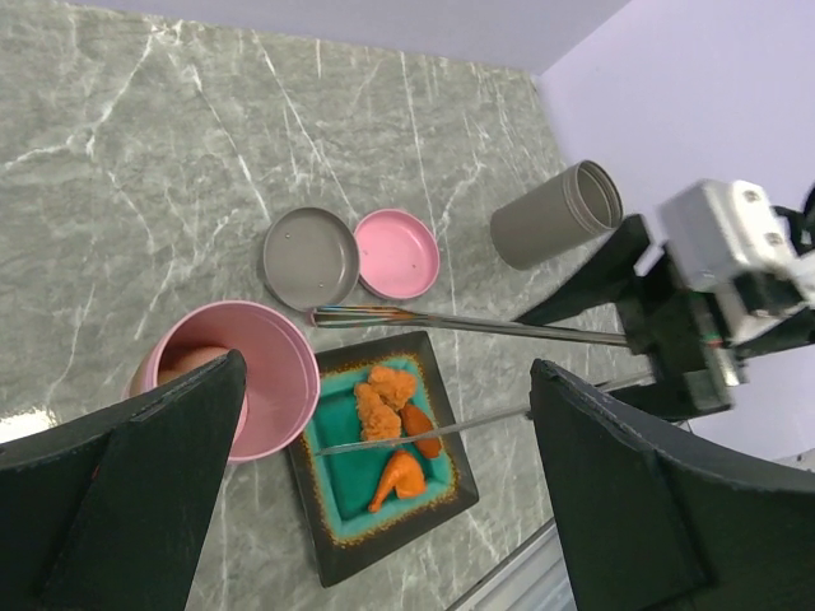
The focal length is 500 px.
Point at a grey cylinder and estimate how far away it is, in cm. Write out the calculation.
Location: (576, 206)
Edge pixels: (494, 246), (614, 186)
Size in the image = √((614 − 494)² + (246 − 186)²) = 134 px
Physical size ≈ 18.5 cm
Depth = focal length × physical size / size in the image = 500 × 18.5 / 134 = 69.0 cm
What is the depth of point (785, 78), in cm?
71.5
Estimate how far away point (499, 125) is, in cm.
84.9
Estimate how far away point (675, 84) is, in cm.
82.1
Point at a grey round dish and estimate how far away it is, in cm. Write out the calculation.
Location: (310, 247)
Edge pixels: (262, 267), (357, 248)
Size in the image = √((357 − 262)² + (267 − 248)²) = 97 px
Physical size ≈ 10.7 cm
Depth = focal length × physical size / size in the image = 500 × 10.7 / 97 = 55.2 cm
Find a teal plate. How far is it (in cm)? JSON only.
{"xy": [352, 537], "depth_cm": 47.3}
